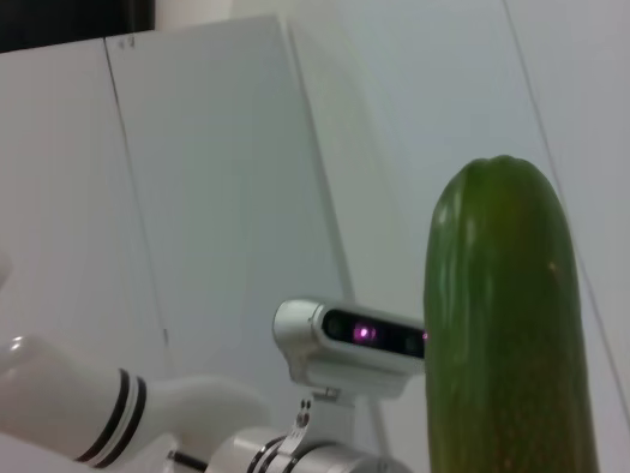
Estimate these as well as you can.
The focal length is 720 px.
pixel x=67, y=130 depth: 55.1 inches
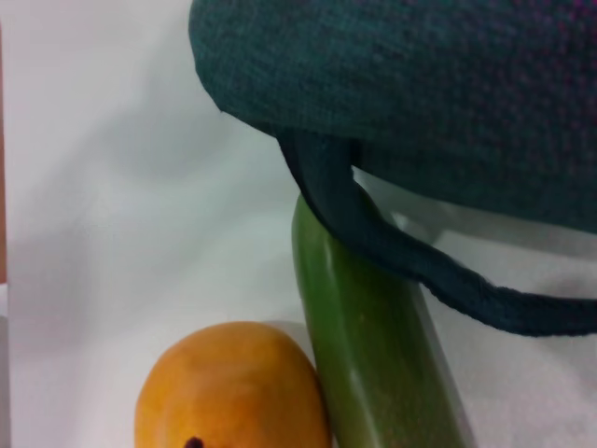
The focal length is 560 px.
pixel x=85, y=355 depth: 10.8 inches
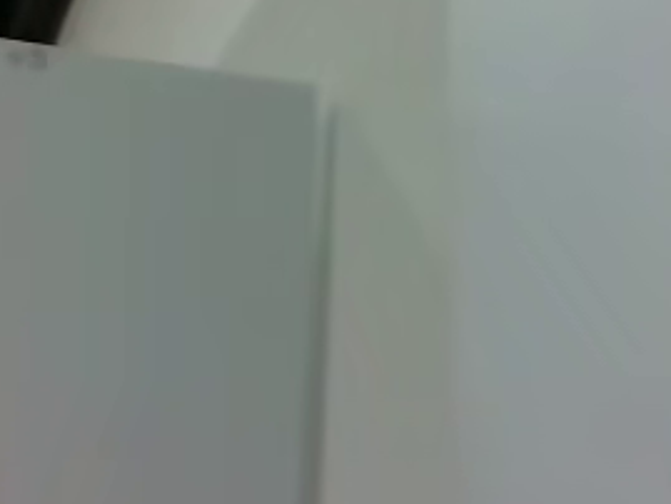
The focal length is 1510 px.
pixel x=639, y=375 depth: 35.3 inches
